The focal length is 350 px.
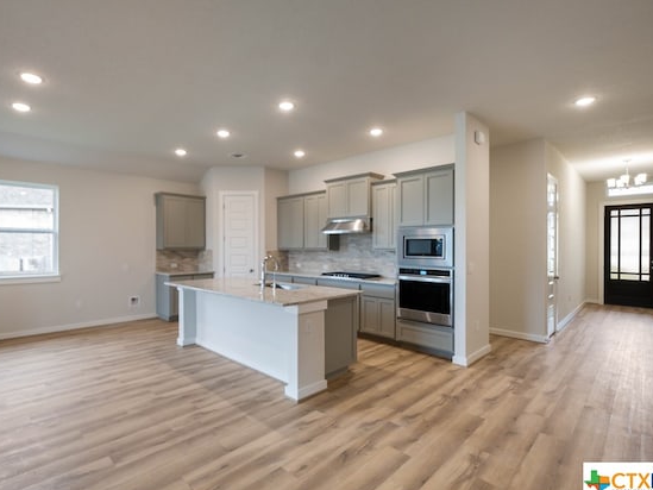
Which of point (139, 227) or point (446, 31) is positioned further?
point (139, 227)

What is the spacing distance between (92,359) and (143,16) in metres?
3.76

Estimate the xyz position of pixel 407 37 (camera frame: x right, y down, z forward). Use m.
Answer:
(0.56, -1.46, 2.50)

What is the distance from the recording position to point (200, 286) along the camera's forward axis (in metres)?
4.12

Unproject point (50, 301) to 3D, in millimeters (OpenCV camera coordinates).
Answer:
(-4384, 897, 5329)

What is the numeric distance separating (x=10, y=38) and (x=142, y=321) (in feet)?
15.9

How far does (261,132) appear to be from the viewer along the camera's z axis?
15.1ft

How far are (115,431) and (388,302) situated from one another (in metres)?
3.34

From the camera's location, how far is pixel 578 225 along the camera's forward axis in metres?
7.59

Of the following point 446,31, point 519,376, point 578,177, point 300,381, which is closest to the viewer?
point 446,31

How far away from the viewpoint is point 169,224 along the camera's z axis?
6375 mm

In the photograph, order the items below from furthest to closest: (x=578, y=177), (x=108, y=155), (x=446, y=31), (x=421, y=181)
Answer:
(x=578, y=177), (x=108, y=155), (x=421, y=181), (x=446, y=31)

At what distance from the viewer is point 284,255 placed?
7.03 metres

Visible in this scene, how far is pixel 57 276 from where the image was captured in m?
5.39

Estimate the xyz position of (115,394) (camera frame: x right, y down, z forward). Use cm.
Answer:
(-194, 137, 312)

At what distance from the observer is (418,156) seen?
5.19m

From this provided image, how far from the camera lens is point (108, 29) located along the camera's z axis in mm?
2298

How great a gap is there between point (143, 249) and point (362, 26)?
5668 mm

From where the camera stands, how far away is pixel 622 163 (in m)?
6.53

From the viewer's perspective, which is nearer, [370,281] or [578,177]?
[370,281]

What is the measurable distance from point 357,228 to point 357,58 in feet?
9.44

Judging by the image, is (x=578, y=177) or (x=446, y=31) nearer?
(x=446, y=31)

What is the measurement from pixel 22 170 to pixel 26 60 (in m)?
3.37
